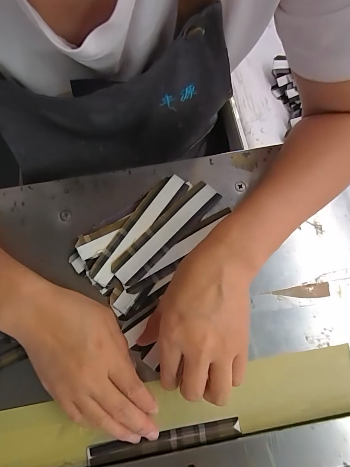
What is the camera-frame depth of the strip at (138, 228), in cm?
29.1
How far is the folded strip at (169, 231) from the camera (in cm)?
29.2
